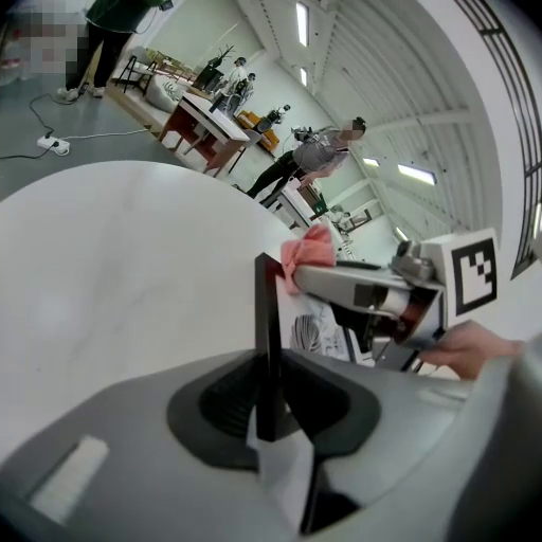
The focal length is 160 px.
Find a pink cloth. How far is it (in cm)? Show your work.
Location: (312, 249)
Endpoints: (284, 271), (332, 243)
Size in the image = √((332 - 284)² + (271 - 243)²) = 56 px
True size ≈ 5.5 cm
Depth = focal length · true size / size in the image = 160 · 5.5 / 56 = 15.7 cm
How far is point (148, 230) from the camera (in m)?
0.093
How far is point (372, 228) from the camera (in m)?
5.811
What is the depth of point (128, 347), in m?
0.060
